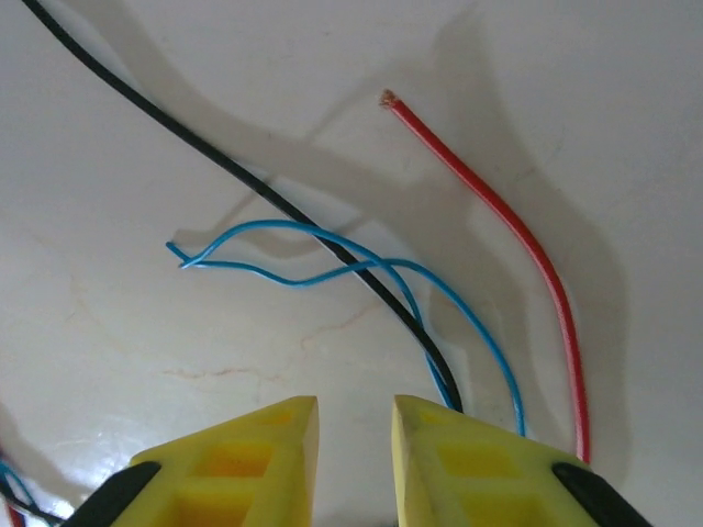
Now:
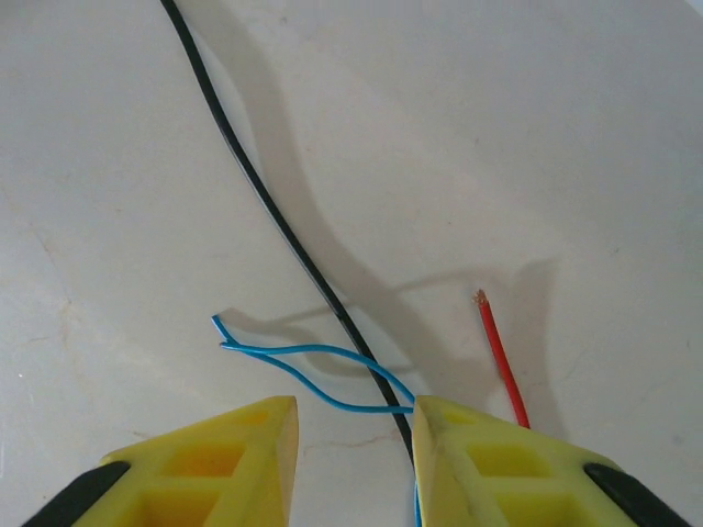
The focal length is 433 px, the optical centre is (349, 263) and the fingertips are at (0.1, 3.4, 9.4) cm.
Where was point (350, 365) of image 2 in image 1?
[300, 241]
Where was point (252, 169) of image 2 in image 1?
[132, 92]
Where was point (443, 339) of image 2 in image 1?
[381, 172]
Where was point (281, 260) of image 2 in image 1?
[196, 164]
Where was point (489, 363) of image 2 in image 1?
[447, 176]
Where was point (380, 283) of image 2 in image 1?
[290, 140]
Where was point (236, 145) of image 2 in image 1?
[110, 77]
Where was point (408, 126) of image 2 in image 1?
out of view
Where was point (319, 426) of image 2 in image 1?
[303, 315]
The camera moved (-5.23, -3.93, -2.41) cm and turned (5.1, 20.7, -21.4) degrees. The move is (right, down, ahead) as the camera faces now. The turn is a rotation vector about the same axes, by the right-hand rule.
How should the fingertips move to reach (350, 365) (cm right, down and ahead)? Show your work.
Match in image 1: (300, 241)
Lens distortion: small
Corrected for the turn = (300, 241) rotated by (-5.1, -20.7, 21.4) degrees = (137, 229)
Shift in x = 137 - 350 = -213 px
Pixels from centre = 137 - 349 = -212 px
Depth = (focal length · move right - pixels from centre · move ahead) / shift = (433 · (-5.23) - (-212) · (-2.41)) / (-213) = (-2264.59 - 510.92) / (-213) = -2775.51 / (-213) = 13.0 cm
Right of the camera = (x - centre x) · depth / focal length = (350 - 349) · 13.0 / 433 = 0.0 cm
Down from the camera = (y - centre y) · depth / focal length = (365 - 263) · 13.0 / 433 = 3.1 cm
From the fingertips = (right, down, depth) - fingertips = (0.0, 3.1, 13.0) - (0.1, 3.4, 9.4) = (-0.1, -0.3, 3.6) cm
Between the fingers? no
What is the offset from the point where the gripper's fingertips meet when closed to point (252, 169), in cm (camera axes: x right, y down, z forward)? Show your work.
Match in image 1: (132, 92)
Lens distortion: small
Corrected for the turn = (132, 92) rotated by (-5.1, -20.7, 21.4) degrees = (3, -16)
Shift in x = 3 - 252 = -249 px
Pixels from centre = 3 - 349 = -346 px
Depth = (focal length · move right - pixels from centre · move ahead) / shift = (433 · (-5.23) - (-346) · (-2.41)) / (-249) = (-2264.59 - 833.86) / (-249) = -3098.45 / (-249) = 12.4 cm
Right of the camera = (x - centre x) · depth / focal length = (252 - 349) · 12.4 / 433 = -2.8 cm
Down from the camera = (y - centre y) · depth / focal length = (169 - 263) · 12.4 / 433 = -2.7 cm
From the fingertips = (right, down, depth) - fingertips = (-2.8, -2.7, 12.4) - (0.1, 3.4, 9.4) = (-2.9, -6.1, 3.0) cm
Between the fingers? no
